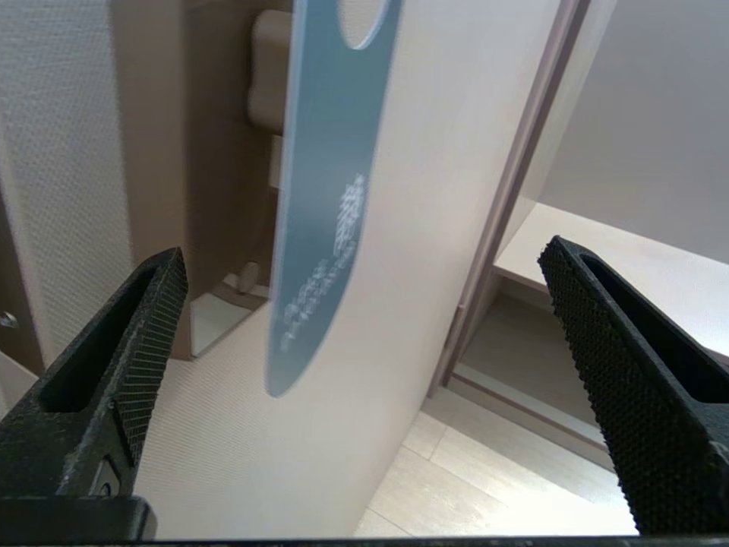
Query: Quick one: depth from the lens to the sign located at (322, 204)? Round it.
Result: 0.16 metres
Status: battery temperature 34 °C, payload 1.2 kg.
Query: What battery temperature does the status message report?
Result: The reported battery temperature is 34 °C.
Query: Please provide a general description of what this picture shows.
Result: The picture shows two black textured gripper fingers in front of a pale surface bearing a blue-grey tag with a rounded end and a hole, with an open shelf unit and a light wood-look floor to the right.
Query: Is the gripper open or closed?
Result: It is open.
